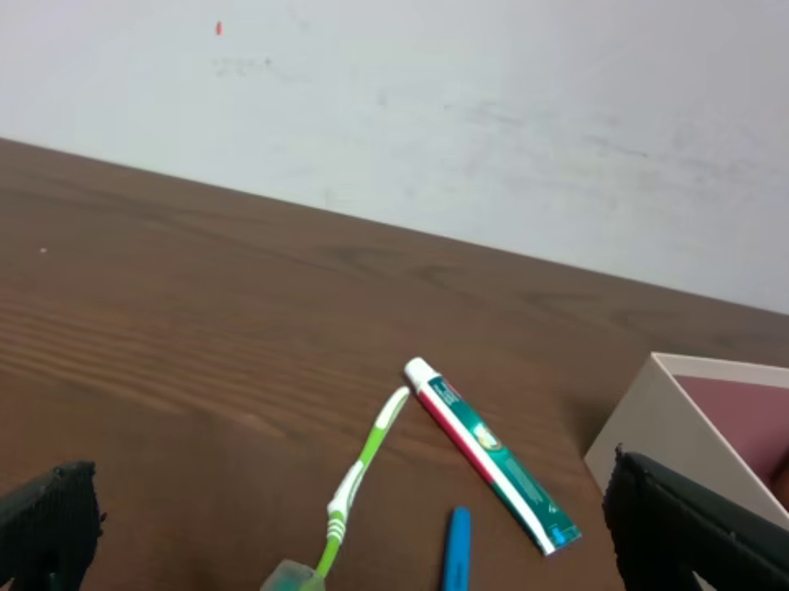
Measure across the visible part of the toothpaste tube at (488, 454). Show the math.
Actual size ≈ 14.4 cm
Edges: (410, 361), (564, 545)
Apparent size = √((564 − 410)² + (545 − 361)²) = 240 px
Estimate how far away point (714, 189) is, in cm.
56.2
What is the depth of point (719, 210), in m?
0.572
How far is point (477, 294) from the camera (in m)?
0.520
